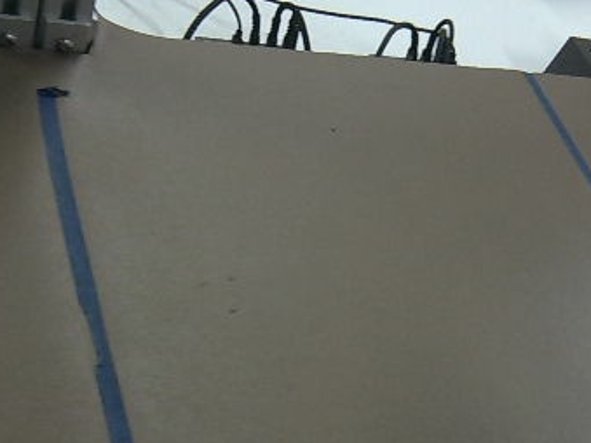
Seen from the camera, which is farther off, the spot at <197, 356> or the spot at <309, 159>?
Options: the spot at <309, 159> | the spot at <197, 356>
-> the spot at <309, 159>
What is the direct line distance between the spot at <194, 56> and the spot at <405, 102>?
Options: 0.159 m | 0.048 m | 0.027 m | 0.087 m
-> 0.159 m
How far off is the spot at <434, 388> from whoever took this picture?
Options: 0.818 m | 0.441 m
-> 0.441 m
